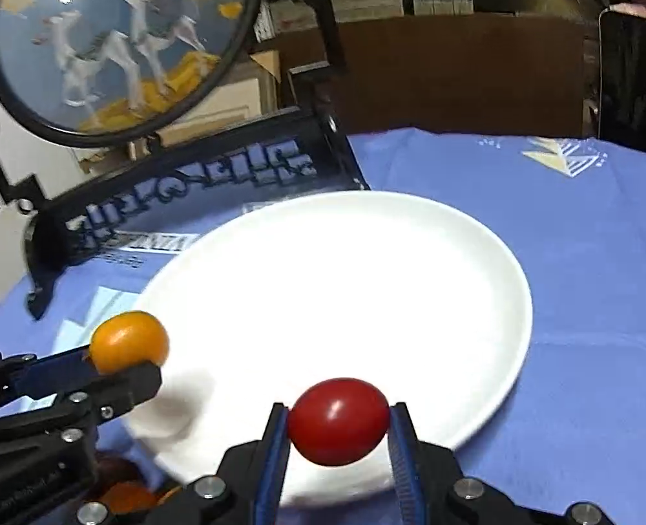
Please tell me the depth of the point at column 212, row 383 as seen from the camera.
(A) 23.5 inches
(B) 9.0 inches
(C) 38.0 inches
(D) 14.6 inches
(B)

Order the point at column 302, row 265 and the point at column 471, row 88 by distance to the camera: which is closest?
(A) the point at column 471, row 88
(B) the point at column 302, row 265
(B)

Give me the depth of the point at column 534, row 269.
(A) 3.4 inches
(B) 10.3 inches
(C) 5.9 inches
(B)

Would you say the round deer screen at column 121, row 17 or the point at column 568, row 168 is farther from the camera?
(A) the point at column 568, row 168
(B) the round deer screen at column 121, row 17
(A)

